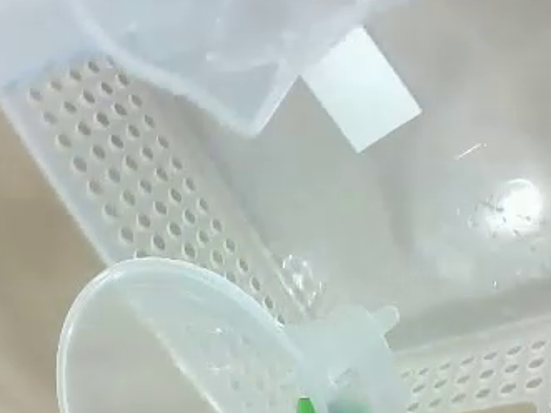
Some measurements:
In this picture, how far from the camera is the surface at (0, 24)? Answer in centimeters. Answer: Roughly 17.0 cm
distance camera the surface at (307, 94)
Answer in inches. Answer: Roughly 10.4 in
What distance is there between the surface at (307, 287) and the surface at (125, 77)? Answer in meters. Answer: Roughly 0.140 m
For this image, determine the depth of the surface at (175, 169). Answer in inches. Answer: Roughly 11.3 in
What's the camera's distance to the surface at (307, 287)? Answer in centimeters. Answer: Roughly 31.2 cm
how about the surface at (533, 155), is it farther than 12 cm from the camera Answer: Yes
